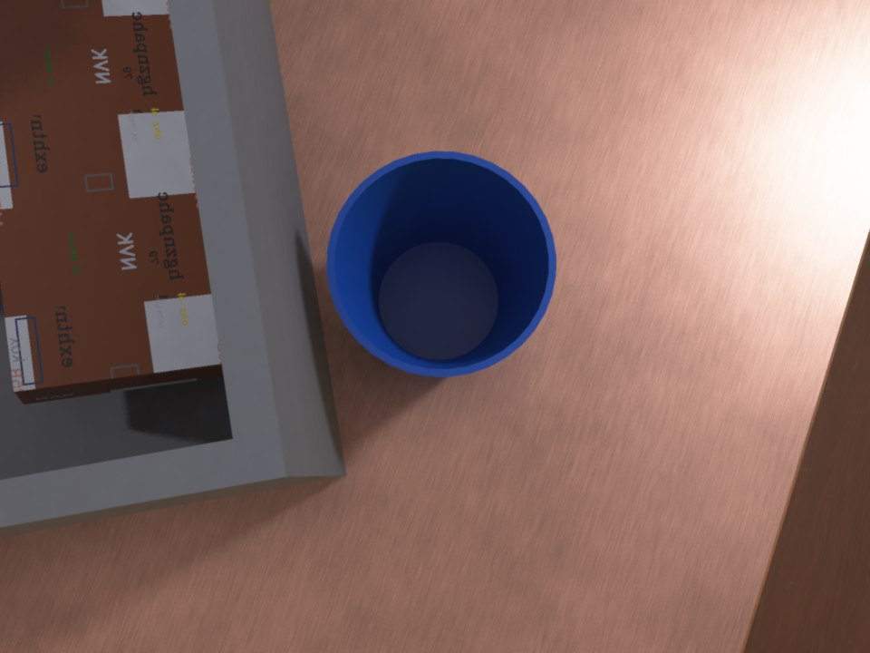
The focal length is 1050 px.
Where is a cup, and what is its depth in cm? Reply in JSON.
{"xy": [441, 264], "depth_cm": 50.5}
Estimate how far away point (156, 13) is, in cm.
47.8
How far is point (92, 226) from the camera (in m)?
0.45
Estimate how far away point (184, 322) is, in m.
0.46
